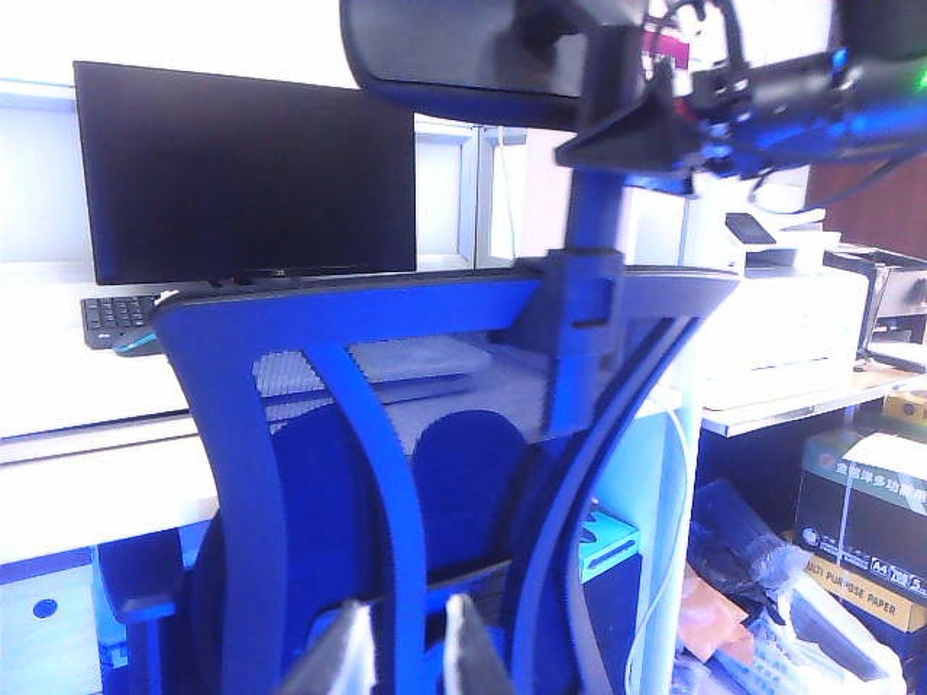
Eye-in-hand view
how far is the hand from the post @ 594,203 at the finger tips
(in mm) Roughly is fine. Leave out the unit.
372
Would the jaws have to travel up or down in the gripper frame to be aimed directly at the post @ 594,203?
down
